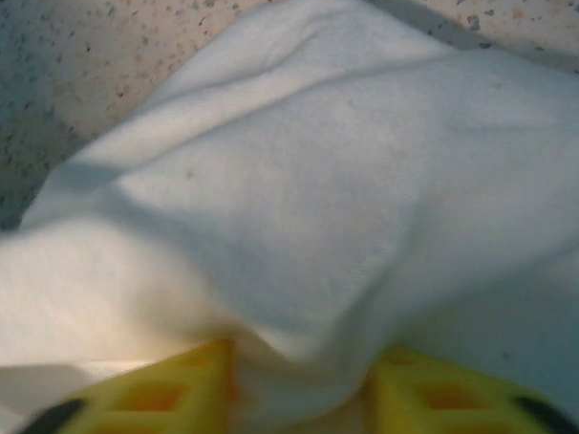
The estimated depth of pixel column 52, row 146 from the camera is 14 cm.
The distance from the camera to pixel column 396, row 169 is 7 cm.
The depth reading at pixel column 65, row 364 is 9 cm.
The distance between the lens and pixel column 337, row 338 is 8 cm.
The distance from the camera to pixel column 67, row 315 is 8 cm.
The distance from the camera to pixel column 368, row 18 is 9 cm.
